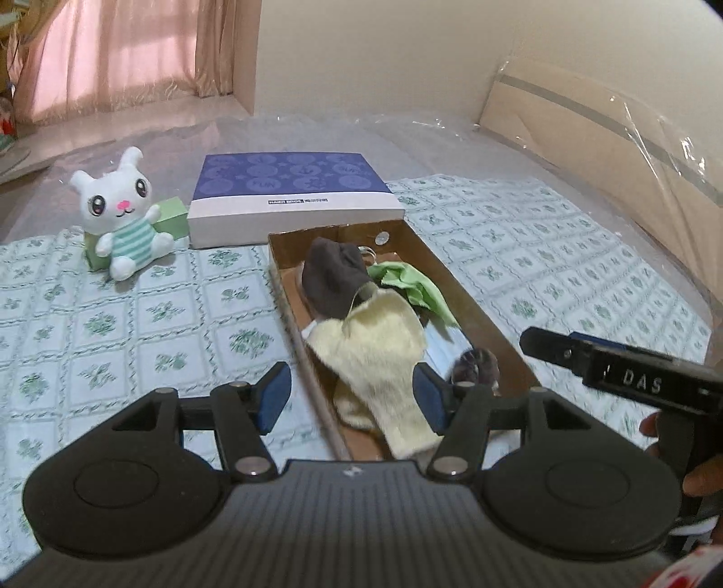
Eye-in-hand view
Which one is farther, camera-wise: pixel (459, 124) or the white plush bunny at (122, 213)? Pixel (459, 124) is farther.
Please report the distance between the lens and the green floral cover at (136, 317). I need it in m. I'd estimate 0.377 m.
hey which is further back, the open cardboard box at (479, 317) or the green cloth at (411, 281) Farther: the green cloth
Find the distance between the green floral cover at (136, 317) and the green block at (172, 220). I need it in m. Around 0.186 m, point to point.
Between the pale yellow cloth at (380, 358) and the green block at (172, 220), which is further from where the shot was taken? It's the green block.
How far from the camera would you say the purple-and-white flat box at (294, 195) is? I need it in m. Roughly 0.545 m.
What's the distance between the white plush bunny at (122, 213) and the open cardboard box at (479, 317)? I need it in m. I'd say 0.495 m.
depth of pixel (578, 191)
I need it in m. 1.101 m, roughly.
